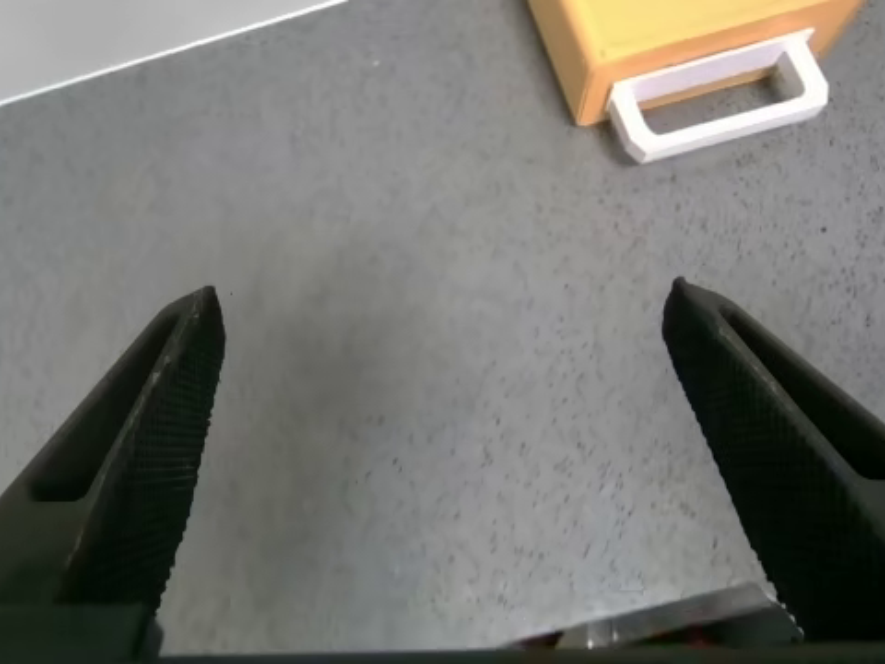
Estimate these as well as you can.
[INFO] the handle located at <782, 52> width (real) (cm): 6.3
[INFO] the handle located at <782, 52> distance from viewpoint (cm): 44.0
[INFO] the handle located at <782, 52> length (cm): 15.2
